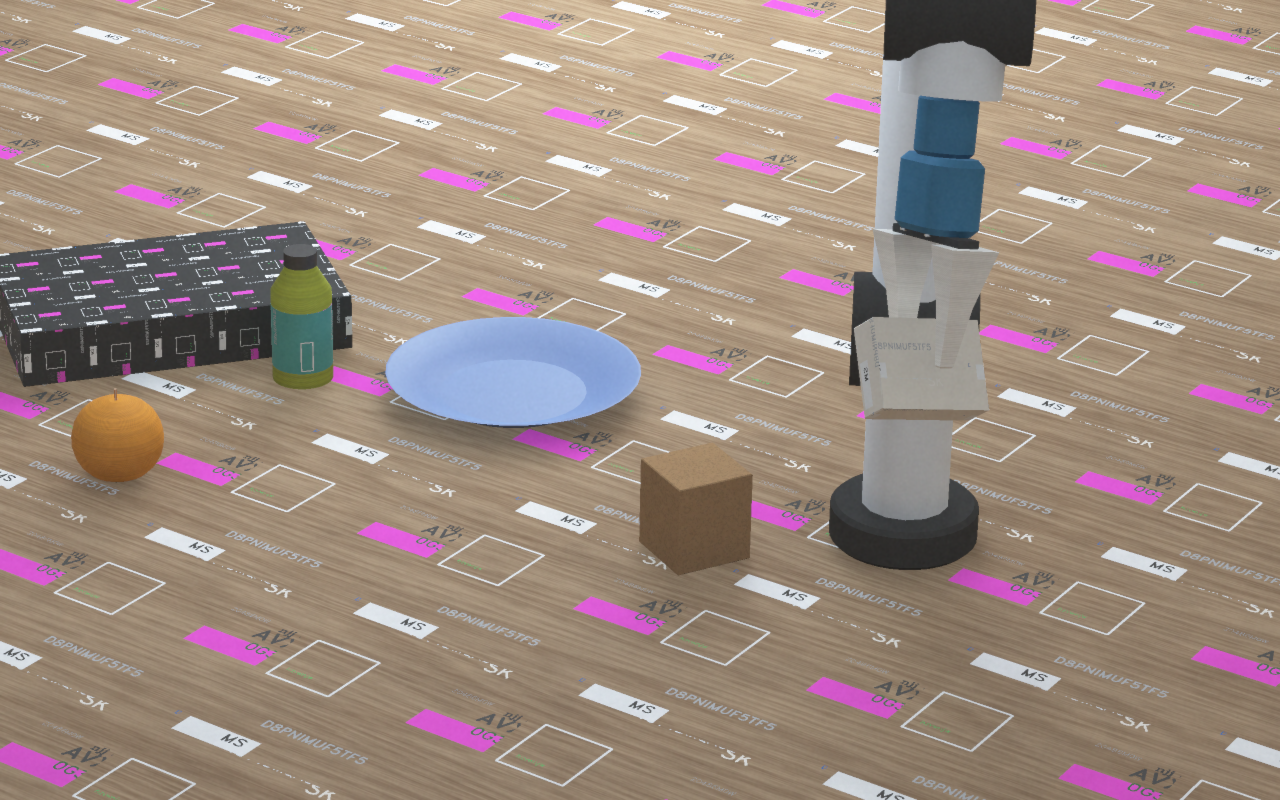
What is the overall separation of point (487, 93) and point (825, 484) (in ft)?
3.231

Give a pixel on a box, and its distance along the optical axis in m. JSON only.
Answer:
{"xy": [914, 372], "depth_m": 2.522}

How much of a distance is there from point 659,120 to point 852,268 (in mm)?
432

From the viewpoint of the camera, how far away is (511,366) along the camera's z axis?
3.288 m

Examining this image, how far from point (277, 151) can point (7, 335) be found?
54.3cm

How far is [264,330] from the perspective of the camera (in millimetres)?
3290

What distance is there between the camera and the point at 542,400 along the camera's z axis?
126.93 inches

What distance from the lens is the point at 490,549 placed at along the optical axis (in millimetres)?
2975

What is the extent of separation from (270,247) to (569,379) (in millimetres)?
340

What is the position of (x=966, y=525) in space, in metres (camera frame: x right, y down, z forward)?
(0.269, 0.103, 2.961)

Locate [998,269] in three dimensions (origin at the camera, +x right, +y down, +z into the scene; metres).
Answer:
(0.351, -0.128, 3.519)

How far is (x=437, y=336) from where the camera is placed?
10.834ft

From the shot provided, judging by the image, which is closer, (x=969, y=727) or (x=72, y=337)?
(x=969, y=727)

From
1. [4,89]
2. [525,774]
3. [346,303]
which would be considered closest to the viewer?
[525,774]

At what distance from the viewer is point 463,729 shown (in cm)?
271.4

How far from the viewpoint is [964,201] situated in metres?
2.492

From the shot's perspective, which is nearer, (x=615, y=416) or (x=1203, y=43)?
(x=615, y=416)

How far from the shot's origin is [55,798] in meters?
2.616
